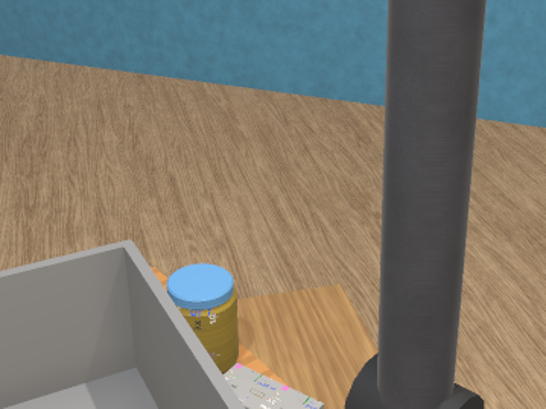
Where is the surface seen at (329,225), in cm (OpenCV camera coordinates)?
(19.5, 7.3, 285.4)

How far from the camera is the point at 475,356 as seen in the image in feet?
7.315

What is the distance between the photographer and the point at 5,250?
273.3 cm

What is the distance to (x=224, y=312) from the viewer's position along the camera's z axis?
935 mm

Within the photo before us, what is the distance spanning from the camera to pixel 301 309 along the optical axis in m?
1.091

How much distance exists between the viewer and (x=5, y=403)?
92.2 centimetres

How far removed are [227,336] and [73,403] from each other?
0.613ft

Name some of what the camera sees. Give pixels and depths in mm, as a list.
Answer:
- box (276,405): 895 mm
- jar (209,309): 927 mm

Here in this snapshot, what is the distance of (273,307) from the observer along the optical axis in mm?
1095

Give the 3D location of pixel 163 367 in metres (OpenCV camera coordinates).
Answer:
(-0.113, 0.168, 0.857)

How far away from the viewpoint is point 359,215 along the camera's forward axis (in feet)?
9.576

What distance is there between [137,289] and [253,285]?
1658 mm

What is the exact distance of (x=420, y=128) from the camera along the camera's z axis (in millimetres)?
562
